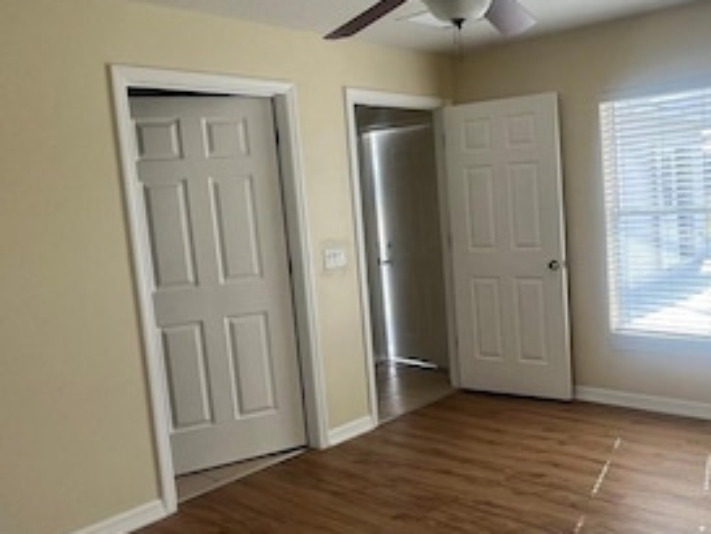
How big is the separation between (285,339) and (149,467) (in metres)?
0.94

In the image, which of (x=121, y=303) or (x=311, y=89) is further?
(x=311, y=89)

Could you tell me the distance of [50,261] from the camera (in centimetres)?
303

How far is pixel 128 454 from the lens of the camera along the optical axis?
3252 mm

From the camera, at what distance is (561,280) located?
4.01 meters

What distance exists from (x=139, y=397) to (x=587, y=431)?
7.72 feet

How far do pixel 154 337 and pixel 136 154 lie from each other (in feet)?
2.87

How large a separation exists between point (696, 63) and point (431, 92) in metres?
1.77

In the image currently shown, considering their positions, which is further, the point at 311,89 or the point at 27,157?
the point at 311,89

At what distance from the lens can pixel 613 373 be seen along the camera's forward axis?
3.95m

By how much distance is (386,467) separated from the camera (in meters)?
3.52

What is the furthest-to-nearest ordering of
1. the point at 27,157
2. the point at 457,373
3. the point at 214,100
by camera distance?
the point at 457,373 → the point at 214,100 → the point at 27,157

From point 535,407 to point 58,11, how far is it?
10.9 ft

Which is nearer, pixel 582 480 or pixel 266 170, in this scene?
pixel 582 480

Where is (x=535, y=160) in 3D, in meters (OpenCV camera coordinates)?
(1.19, -0.69, 4.02)

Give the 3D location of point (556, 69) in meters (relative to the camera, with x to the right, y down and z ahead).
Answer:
(1.30, -1.26, 3.94)

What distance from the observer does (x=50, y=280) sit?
9.95ft

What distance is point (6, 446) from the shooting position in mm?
2943

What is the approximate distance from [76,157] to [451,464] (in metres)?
2.29

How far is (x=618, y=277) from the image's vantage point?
387 centimetres

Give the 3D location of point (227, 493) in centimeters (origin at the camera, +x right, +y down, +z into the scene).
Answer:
(-58, 113, 348)

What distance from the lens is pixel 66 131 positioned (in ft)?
10.0

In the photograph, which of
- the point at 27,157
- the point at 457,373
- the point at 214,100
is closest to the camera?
the point at 27,157
